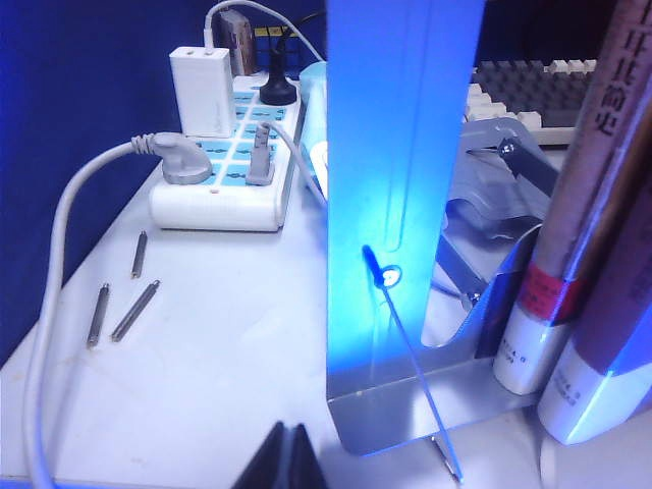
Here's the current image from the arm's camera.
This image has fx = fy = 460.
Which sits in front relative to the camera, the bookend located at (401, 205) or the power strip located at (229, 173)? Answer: The bookend, I think.
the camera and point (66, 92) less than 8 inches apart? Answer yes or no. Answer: no
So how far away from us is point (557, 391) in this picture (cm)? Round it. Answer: Around 19 centimeters.
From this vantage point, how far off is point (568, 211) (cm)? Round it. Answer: Maybe 16 centimeters.
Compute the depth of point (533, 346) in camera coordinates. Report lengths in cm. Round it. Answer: 19 centimeters from the camera.
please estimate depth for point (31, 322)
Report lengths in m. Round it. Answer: Estimated at 0.27 meters.
